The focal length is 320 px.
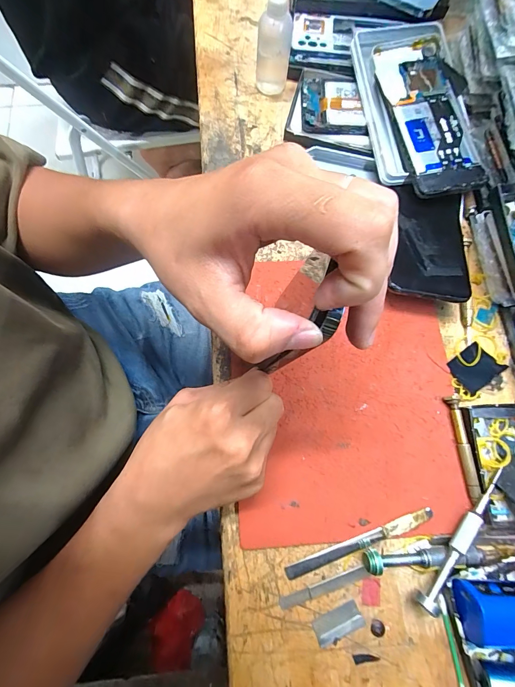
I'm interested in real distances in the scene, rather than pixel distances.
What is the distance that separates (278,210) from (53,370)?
0.286m

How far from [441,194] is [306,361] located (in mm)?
212

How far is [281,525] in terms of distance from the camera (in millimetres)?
267

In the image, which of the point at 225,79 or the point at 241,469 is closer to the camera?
the point at 241,469

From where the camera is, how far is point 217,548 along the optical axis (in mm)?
412

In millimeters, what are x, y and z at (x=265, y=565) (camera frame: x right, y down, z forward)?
(6, 181, 263)

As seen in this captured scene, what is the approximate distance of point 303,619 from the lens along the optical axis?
0.254 meters

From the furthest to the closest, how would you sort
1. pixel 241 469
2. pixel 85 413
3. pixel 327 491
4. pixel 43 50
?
pixel 43 50 → pixel 85 413 → pixel 327 491 → pixel 241 469

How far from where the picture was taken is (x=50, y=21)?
49.4 centimetres

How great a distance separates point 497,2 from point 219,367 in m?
0.397

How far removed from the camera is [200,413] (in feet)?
0.677

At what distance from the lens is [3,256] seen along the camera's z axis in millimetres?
260

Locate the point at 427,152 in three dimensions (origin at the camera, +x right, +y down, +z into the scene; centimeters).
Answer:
(16.7, -18.9, 32.7)

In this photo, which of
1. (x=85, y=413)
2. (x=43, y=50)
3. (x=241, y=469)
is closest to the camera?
(x=241, y=469)

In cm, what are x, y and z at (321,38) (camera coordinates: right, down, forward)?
(7.5, -36.4, 38.5)

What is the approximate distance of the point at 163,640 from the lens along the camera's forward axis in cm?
65.1

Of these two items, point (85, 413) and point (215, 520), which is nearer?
point (85, 413)

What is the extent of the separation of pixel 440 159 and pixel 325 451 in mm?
306

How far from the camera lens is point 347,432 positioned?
289 millimetres

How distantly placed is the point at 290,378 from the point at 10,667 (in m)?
0.277

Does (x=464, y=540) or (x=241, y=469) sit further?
(x=464, y=540)

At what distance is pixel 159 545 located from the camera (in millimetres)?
222

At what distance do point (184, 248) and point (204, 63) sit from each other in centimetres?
38.4
